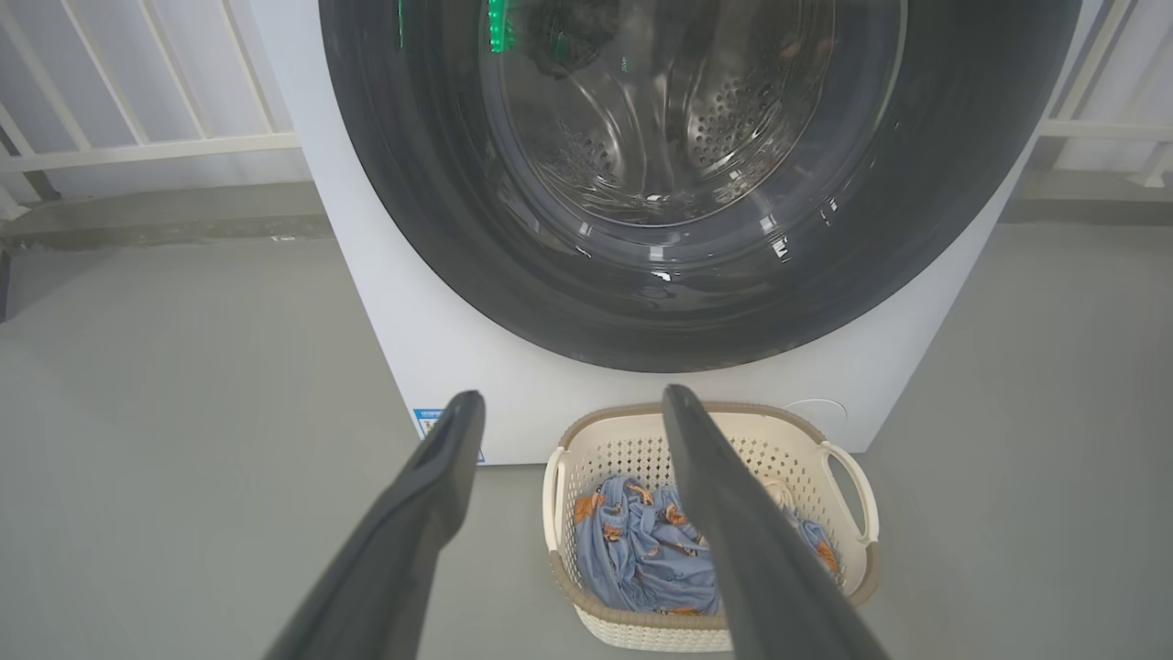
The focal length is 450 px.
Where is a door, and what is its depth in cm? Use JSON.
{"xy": [404, 183], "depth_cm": 32.0}
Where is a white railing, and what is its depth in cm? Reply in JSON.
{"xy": [138, 147], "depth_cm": 99.4}
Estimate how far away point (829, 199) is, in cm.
35.8
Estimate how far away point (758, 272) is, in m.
0.384
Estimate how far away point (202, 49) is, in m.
0.898
